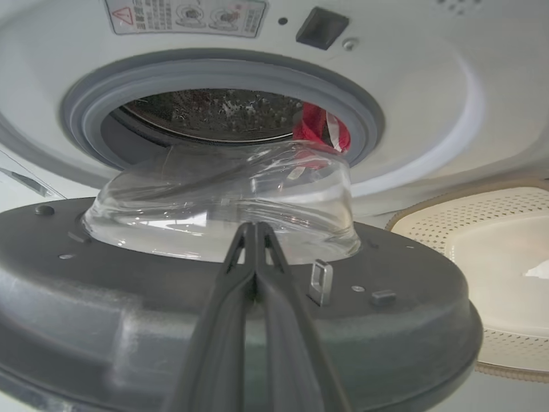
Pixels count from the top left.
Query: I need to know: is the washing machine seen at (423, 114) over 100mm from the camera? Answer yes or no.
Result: yes
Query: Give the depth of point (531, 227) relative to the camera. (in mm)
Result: around 386mm
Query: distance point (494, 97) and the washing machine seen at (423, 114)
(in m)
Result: around 0.050m
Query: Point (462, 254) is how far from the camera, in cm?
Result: around 50.1cm
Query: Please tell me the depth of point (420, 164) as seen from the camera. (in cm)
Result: around 34.4cm
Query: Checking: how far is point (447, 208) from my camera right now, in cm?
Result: around 42.0cm
